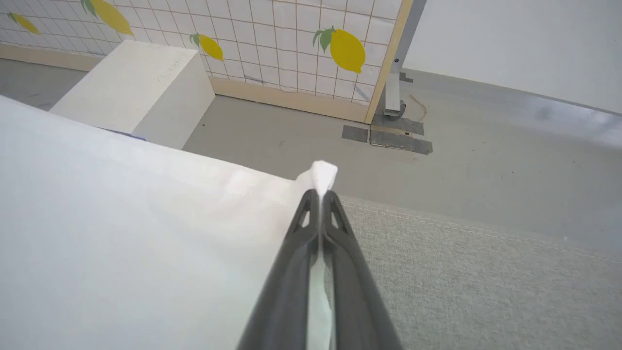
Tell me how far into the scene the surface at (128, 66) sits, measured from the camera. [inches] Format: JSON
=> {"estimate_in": 22.5}
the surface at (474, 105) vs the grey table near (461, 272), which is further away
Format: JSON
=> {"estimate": "surface at (474, 105)"}
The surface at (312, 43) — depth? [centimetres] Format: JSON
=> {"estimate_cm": 52.7}
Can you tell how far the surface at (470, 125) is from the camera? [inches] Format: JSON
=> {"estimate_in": 27.7}
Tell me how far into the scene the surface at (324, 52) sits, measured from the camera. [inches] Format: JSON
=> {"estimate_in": 21.2}
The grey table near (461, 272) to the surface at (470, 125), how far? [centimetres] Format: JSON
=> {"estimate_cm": 71.6}
